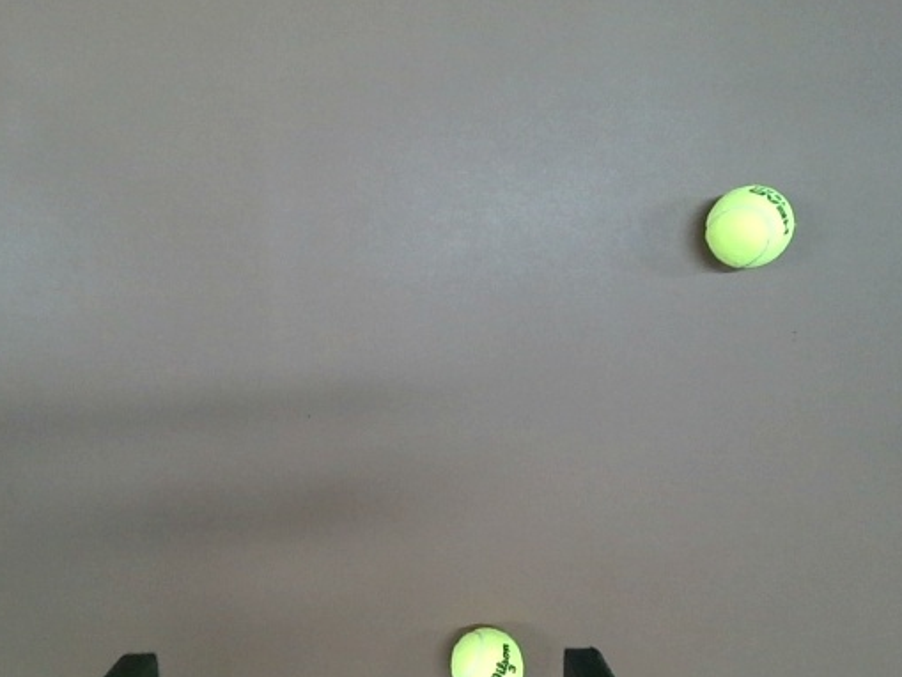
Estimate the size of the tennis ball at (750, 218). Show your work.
Physical size ≈ 6.3 cm
Edges: (750, 186), (750, 266)
Size in pixels = 266 - 186 = 80 px
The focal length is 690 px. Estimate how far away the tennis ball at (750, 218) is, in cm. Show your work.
Distance from the camera = focal length × physical size / size in pixels = 690 × 6.3 / 80 = 54.3 cm
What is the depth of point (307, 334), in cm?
62.3
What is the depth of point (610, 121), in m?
0.584
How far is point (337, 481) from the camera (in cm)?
64.8
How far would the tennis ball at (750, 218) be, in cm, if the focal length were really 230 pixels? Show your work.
Distance from the camera = focal length × physical size / size in pixels = 230 × 6.3 / 80 = 18.1 cm
